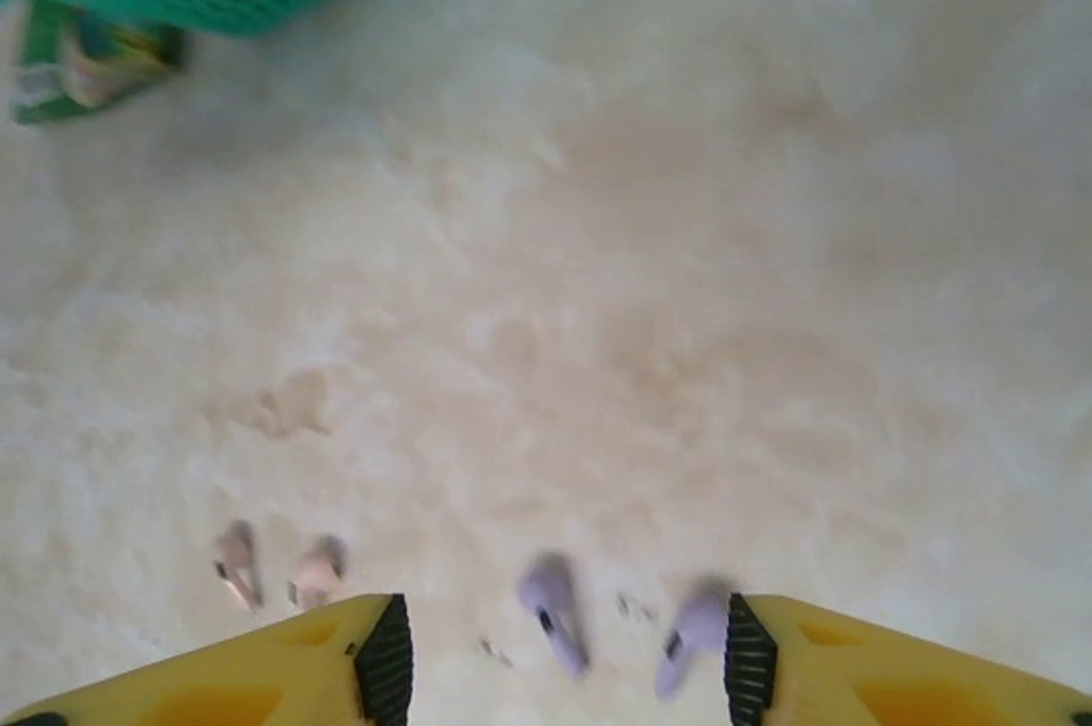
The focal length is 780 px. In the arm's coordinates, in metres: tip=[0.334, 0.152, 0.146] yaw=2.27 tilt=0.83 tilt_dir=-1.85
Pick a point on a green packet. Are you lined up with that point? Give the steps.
Green packet: pixel (93, 56)
Where the gripper would land, going straight down: (828, 562)
Offset right in the image: about -0.332 m
Offset up in the image: about 0.237 m
Image right, in the arm's axes = (cos(yaw), sin(yaw)) = (cos(2.27), sin(2.27)) = (-0.644, 0.765)
Image up, in the arm's axes = (-sin(yaw), cos(yaw)) = (-0.765, -0.644)
Move = offset right * image right + offset up * image up = -0.332 * (-0.644, 0.765) + 0.237 * (-0.765, -0.644) = (0.033, -0.407) m
Goal = tip + move = (0.334, 0.152) + (0.033, -0.407) = (0.367, -0.255) m
Length of the move = sqrt(0.033^2 + (-0.407)^2) = 0.408 m
Lined up (within 0.02 m)? 0.408 >= 0.02, so no
